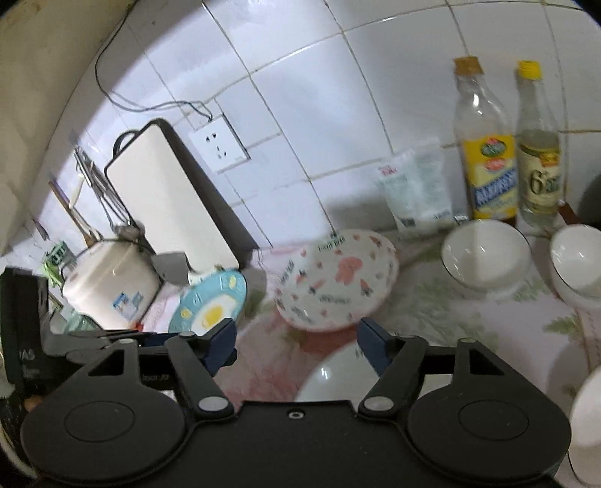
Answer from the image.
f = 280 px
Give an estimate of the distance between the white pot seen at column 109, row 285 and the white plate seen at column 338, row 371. 59.6 cm
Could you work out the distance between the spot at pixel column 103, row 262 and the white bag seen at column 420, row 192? 70.6 cm
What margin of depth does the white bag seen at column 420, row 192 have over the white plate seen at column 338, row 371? 7.3 cm
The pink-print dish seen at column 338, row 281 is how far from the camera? 44.4 cm
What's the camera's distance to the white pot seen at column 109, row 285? 58.8 cm
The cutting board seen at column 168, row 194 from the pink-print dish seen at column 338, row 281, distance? 38.8 cm
